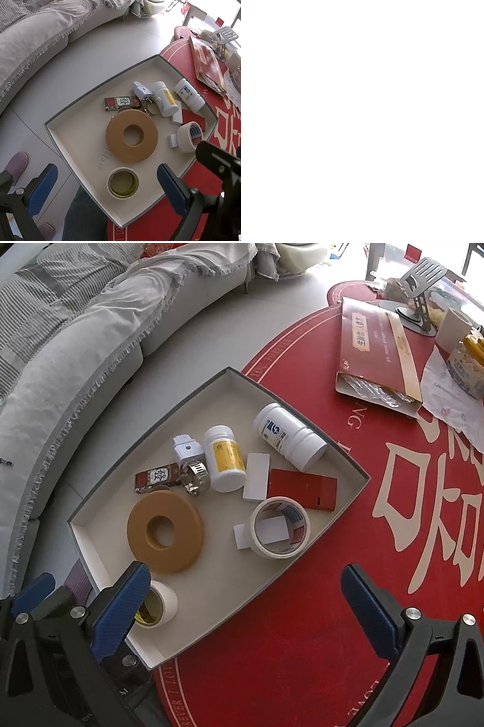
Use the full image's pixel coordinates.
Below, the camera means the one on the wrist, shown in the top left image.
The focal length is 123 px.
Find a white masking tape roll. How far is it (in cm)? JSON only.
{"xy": [189, 137], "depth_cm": 16.5}
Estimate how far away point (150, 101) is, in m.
0.208
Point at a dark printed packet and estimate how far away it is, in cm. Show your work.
Position in the image: (121, 103)
Edges: (103, 104), (139, 101)
Size in the image = √((139 − 103)² + (104 − 101)²) = 36 px
Real size ≈ 6.5 cm
Distance = focal length × real size / size in the image = 123 × 6.5 / 36 = 22.2 cm
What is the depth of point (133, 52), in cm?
87.5
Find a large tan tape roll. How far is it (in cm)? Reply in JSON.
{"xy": [131, 136], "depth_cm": 20.1}
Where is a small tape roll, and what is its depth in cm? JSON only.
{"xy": [123, 183], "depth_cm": 18.5}
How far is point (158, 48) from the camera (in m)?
0.920
